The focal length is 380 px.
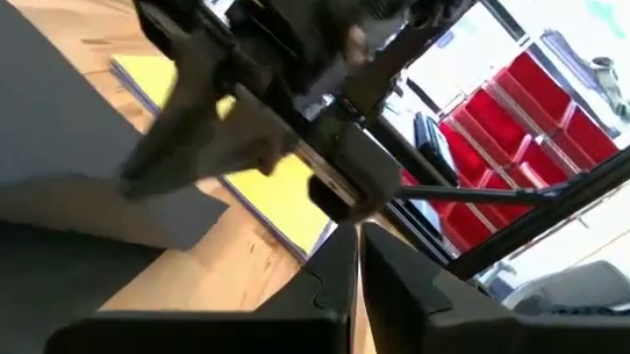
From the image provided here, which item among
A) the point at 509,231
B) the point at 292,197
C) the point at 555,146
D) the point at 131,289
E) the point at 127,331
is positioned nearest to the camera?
the point at 127,331

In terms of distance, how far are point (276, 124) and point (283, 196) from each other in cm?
28.3

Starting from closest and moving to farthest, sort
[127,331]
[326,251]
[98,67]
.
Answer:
[127,331]
[326,251]
[98,67]

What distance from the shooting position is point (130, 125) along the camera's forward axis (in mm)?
356

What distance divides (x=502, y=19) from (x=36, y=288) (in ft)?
9.225

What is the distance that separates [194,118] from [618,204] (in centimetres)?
275.3

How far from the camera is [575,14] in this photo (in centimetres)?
227.3

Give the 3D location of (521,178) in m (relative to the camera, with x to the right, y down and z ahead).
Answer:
(1.242, 0.007, 2.255)

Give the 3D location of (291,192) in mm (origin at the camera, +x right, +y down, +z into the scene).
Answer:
(-31, 19, 484)

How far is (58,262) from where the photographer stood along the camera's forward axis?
22.8 cm

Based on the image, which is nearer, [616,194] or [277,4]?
[277,4]

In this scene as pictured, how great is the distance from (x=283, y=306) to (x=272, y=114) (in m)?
0.137

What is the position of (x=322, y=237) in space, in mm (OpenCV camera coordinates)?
(9, 75, 467)

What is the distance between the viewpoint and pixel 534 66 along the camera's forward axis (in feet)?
7.314

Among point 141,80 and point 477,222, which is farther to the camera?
point 477,222

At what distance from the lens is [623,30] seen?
7.279 feet

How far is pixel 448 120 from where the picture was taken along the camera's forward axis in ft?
7.754

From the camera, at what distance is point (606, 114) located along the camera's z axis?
2.178 meters

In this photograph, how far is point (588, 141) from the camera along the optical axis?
2.191 m

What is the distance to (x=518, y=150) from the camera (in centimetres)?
226.9

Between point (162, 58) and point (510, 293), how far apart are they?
1.978 m

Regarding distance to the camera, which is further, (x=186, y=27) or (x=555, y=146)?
(x=555, y=146)

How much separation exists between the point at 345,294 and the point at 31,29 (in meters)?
0.417
